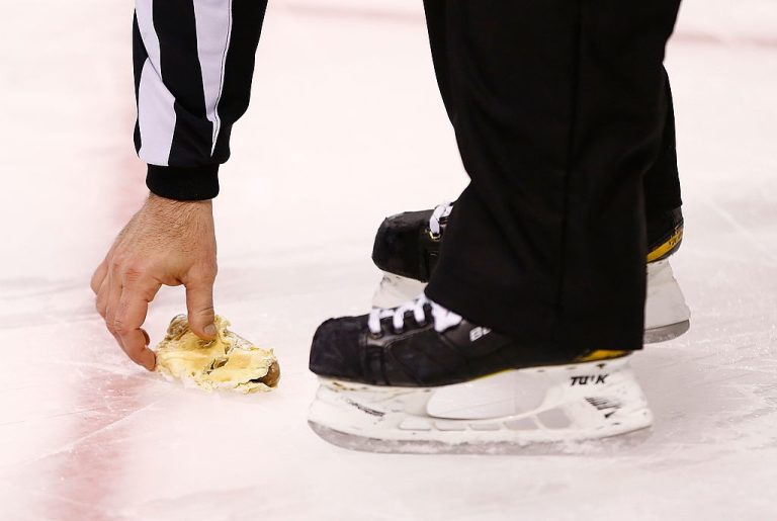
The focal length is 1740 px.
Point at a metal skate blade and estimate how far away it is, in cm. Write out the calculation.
Location: (481, 447)
Endpoints: (308, 423), (644, 441)
Span in the image = sqrt((644 - 308)**2 + (441 - 423)**2) = 336 px
True span ~ 29.1 cm
Distance = focal length * true span / span in the image = 1740 * 29.1 / 336 = 150.7 cm
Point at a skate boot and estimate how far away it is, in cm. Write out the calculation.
Location: (460, 386)
Endpoints: (312, 368), (645, 402)
Span in the image = sqrt((645 - 312)**2 + (402 - 368)**2) = 335 px
True span ~ 29.0 cm
Distance = focal length * true span / span in the image = 1740 * 29.0 / 335 = 150.6 cm
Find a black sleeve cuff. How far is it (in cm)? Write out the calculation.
Location: (183, 182)
Endpoints: (146, 180), (218, 183)
Span in the image = sqrt((218 - 146)**2 + (183 - 180)**2) = 72 px
True span ~ 6.7 cm
Distance = focal length * true span / span in the image = 1740 * 6.7 / 72 = 161.9 cm
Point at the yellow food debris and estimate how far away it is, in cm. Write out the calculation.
Location: (216, 359)
Endpoints: (157, 346), (279, 374)
Span in the image = sqrt((279 - 157)**2 + (374 - 346)**2) = 125 px
True span ~ 12.0 cm
Distance = focal length * true span / span in the image = 1740 * 12.0 / 125 = 167.0 cm
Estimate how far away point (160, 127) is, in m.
1.604
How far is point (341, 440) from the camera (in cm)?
150.9
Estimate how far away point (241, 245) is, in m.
2.102
